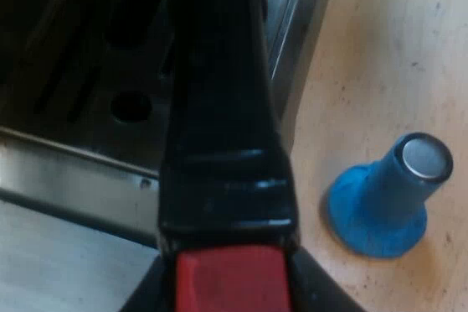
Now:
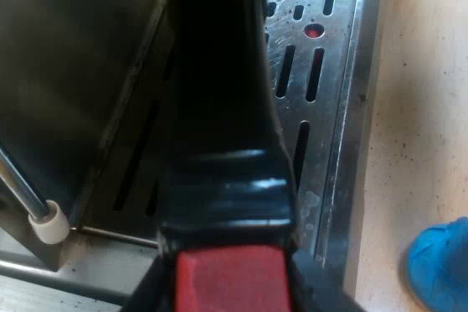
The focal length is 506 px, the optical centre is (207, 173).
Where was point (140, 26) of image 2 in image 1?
out of view
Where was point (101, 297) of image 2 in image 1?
[12, 200]
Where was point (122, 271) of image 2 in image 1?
[36, 175]
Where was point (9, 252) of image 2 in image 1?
out of view
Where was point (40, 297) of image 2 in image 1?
out of view
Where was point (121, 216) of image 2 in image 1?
[41, 120]
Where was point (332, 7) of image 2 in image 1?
out of view
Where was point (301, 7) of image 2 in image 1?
out of view
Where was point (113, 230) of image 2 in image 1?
[30, 133]
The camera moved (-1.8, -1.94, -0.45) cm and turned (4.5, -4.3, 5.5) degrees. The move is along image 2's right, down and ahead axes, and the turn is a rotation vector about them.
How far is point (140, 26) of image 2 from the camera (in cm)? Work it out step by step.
In image 1: out of view, so can't triangulate
Estimated depth ≈ 27.8 cm
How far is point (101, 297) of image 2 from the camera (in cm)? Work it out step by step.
In image 1: (12, 200)
Lens distortion: small
Without the rotation = (12, 200) rotated by (-4.5, 4.3, -5.5) degrees = (58, 255)
Parallax in x = 58 − 101 = -43 px
Pixels from centre = 58 − 207 = -149 px
Depth = (focal length × move right − pixels from centre × move ahead) / parallax = (506 × (-1.8) − (-149) × (-0.45)) / (-43) = (-910.8 − 67.05) / (-43) = -977.85 / (-43) = 22.7 cm
